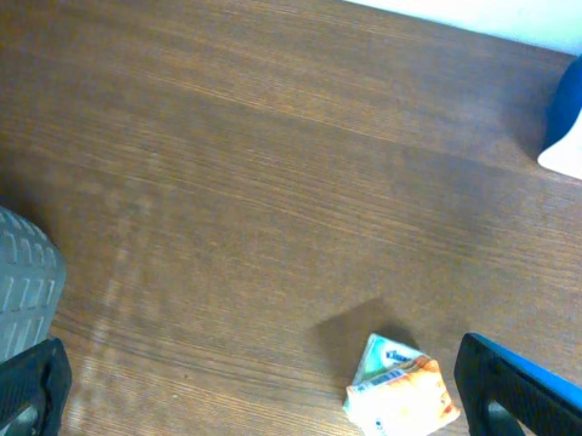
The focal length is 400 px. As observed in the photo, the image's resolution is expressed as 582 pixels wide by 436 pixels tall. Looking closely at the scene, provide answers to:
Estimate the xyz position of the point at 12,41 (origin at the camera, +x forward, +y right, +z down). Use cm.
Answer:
(41.5, -30.9, -19.6)

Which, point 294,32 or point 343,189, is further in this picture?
point 294,32

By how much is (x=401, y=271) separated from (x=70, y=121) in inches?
14.76

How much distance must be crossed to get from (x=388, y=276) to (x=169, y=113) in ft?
0.923

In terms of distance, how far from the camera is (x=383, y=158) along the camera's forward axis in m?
0.415

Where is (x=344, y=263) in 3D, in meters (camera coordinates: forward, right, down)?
(0.391, 0.052, 0.045)

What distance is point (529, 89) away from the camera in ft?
1.446

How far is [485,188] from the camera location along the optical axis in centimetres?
41.6

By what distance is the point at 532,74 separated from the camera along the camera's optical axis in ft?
1.458

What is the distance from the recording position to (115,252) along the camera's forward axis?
1.239ft

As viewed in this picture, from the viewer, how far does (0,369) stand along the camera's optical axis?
73 millimetres

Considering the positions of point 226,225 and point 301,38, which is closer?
point 226,225

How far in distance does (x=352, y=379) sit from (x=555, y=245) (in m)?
0.245

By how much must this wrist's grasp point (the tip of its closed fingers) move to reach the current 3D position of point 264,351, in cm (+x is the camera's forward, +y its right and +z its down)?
(27.5, -1.8, 9.2)

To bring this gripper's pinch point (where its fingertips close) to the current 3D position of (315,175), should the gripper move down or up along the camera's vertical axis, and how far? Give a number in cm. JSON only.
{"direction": "up", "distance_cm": 7.8}

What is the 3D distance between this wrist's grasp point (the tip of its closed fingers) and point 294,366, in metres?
0.293

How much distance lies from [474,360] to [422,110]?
38.3 cm

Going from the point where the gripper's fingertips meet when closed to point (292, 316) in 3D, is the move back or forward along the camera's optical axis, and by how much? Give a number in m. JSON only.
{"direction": "forward", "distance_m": 0.283}

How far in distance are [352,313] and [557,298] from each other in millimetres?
202

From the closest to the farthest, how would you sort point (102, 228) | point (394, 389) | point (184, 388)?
point (394, 389) → point (184, 388) → point (102, 228)

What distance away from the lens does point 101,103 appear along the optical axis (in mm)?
407

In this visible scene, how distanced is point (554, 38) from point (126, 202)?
1.584 feet

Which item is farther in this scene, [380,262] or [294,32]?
[294,32]

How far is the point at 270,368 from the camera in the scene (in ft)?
1.203

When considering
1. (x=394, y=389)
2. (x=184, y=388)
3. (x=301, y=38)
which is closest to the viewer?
(x=394, y=389)

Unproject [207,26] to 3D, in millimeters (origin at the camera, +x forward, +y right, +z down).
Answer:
(433, -93, -214)

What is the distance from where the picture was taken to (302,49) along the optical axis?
43.4cm
